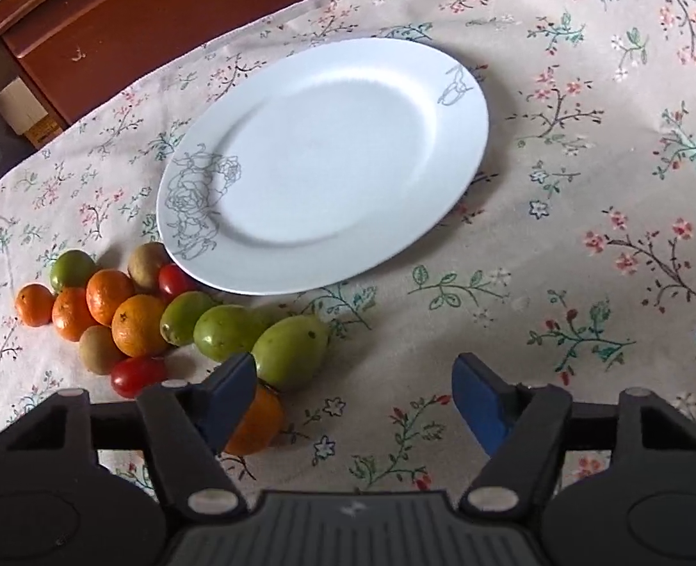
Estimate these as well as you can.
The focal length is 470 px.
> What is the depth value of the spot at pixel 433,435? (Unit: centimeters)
About 17.7 centimeters from the camera.
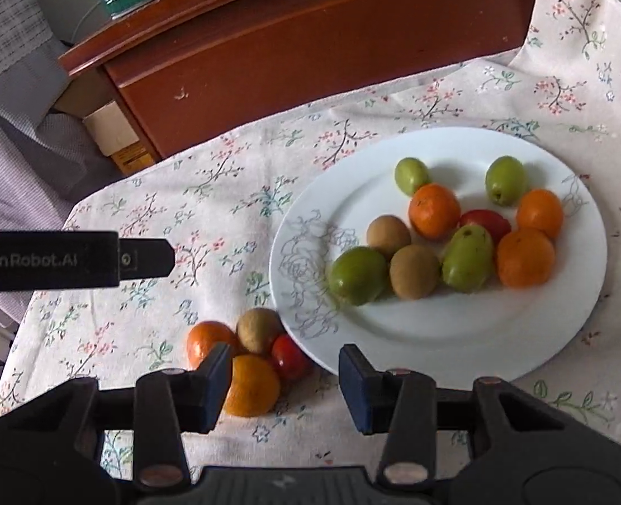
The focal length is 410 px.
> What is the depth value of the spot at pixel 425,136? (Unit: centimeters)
About 30.1 centimeters from the camera.
